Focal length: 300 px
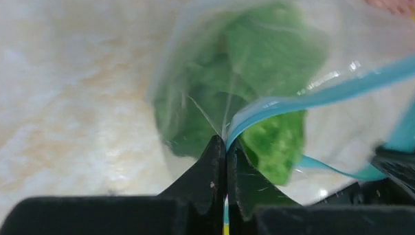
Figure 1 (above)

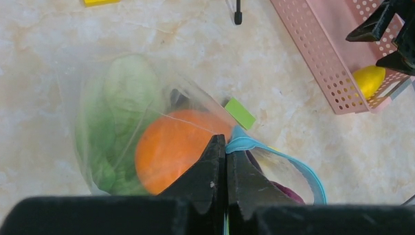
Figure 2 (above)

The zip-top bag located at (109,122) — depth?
38.9 cm
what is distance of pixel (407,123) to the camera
64.2 cm
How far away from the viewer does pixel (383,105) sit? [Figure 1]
48.6 cm
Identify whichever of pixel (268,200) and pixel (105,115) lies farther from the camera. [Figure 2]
pixel (105,115)
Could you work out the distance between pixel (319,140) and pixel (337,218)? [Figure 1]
44.2 cm
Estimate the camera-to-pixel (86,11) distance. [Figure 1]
30.6 cm
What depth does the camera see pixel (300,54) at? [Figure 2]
55.9 cm
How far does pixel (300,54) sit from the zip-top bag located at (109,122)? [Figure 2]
37.2 cm
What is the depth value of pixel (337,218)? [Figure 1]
3.3 cm
